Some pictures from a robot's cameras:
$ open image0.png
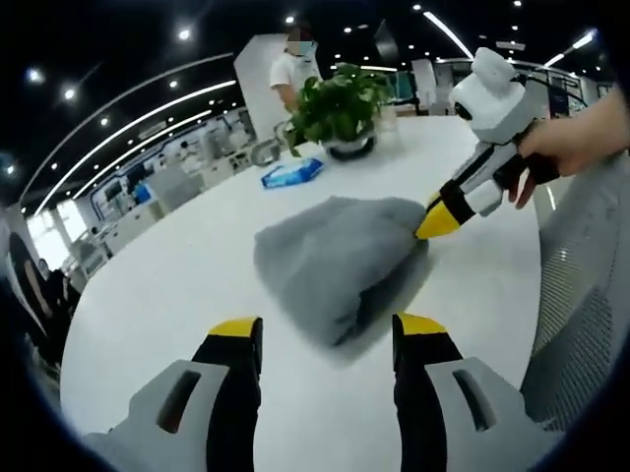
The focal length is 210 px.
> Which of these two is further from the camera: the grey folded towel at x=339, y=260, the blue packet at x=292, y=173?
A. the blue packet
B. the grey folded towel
A. the blue packet
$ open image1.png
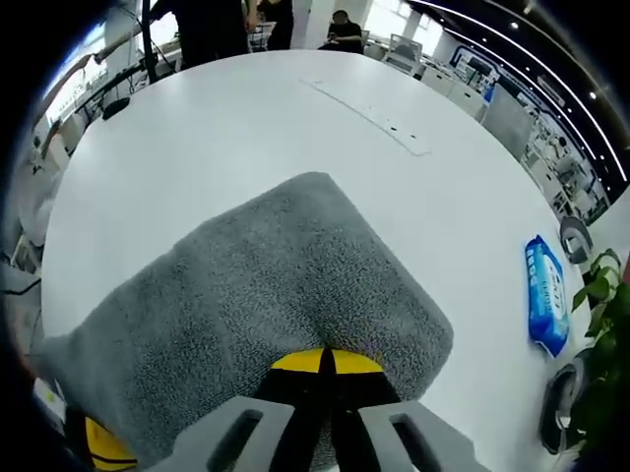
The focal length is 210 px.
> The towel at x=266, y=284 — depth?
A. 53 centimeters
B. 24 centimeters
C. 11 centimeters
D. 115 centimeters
C. 11 centimeters
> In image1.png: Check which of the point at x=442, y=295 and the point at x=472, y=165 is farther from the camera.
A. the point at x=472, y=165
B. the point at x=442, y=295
A. the point at x=472, y=165
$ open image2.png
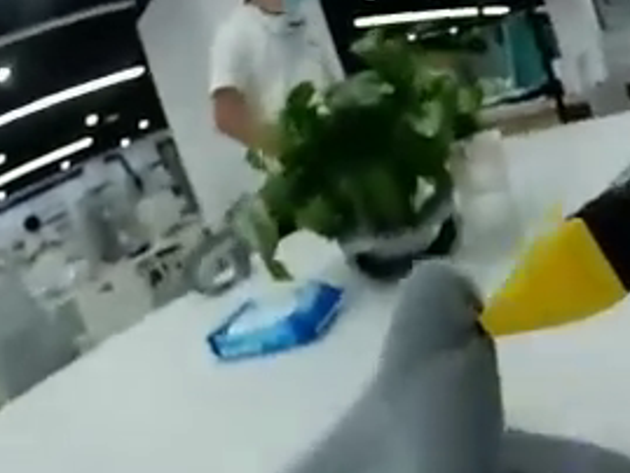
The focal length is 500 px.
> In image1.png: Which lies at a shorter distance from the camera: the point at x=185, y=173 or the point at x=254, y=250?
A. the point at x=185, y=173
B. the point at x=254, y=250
B. the point at x=254, y=250
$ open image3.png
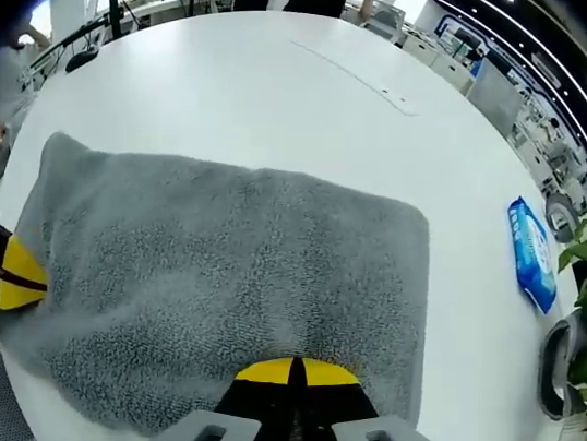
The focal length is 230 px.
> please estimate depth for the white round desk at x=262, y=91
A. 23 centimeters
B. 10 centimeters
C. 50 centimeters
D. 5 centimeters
A. 23 centimeters
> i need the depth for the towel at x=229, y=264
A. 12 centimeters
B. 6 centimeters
A. 12 centimeters
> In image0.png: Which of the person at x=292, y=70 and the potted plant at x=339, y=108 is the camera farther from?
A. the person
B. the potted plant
A. the person
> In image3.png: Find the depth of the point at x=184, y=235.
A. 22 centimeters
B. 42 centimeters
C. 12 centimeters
C. 12 centimeters
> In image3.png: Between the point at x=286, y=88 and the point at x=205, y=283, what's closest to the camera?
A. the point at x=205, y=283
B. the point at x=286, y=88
A. the point at x=205, y=283
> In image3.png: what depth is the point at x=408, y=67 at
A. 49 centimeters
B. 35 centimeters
A. 49 centimeters
